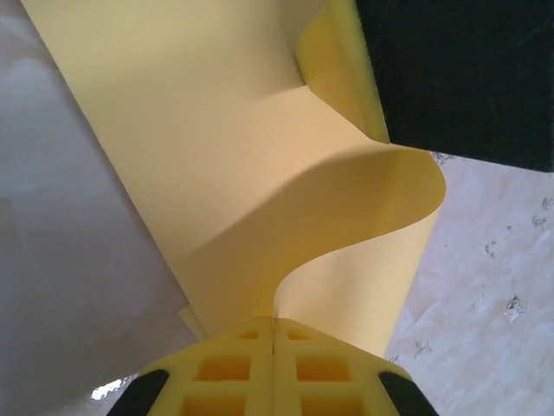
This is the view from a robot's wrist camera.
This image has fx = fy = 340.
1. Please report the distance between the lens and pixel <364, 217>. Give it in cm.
11.8 cm.
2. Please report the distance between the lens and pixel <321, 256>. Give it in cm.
10.7 cm.
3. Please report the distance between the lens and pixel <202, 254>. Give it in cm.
10.1 cm.
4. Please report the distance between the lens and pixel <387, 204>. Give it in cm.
11.7 cm.
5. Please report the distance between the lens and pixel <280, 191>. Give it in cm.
10.8 cm.
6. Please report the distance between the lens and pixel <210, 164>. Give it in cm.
9.8 cm.
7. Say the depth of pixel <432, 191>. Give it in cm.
11.5 cm.
